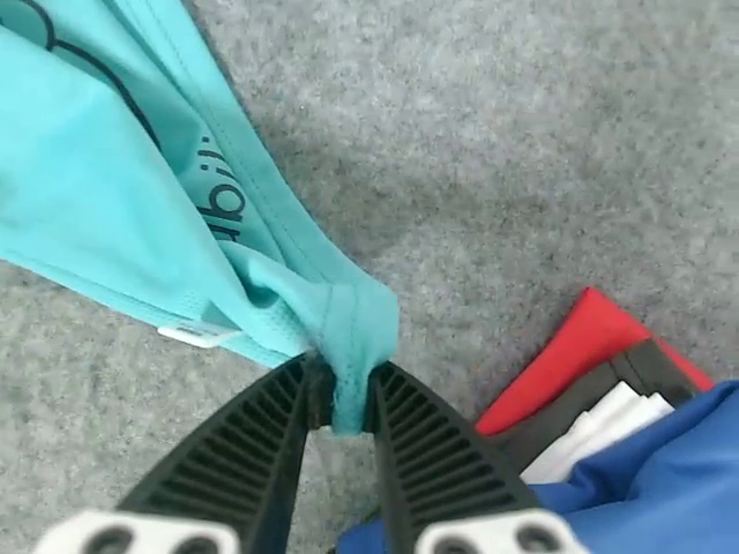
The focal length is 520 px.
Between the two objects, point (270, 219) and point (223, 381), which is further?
point (223, 381)

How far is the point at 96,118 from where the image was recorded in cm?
16.4

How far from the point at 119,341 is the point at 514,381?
0.17 metres

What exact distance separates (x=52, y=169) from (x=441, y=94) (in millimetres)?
141

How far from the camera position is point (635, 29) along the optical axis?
8.34 inches

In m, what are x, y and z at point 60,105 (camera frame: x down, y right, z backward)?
(-0.054, -0.101, -0.164)

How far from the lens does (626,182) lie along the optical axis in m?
0.23

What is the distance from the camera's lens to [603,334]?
22.5 cm

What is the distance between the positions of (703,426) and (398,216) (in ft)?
0.43

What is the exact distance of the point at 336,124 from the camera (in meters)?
0.20

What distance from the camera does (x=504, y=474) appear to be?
88 millimetres

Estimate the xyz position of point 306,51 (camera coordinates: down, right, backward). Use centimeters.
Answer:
(-8.6, -2.8, -19.8)

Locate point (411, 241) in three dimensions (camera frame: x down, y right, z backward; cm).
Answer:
(-1.5, 1.3, -21.8)

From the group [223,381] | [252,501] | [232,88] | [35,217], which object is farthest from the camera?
[223,381]

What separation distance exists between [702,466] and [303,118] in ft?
0.61

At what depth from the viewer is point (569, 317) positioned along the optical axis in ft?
0.75

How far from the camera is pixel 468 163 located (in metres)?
0.21

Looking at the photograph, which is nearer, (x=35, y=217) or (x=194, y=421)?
(x=35, y=217)

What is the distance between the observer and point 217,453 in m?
0.09

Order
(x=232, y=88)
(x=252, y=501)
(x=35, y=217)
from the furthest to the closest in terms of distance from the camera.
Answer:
(x=232, y=88)
(x=35, y=217)
(x=252, y=501)

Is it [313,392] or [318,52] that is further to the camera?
[318,52]

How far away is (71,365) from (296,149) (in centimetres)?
12.5

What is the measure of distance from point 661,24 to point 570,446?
0.570ft
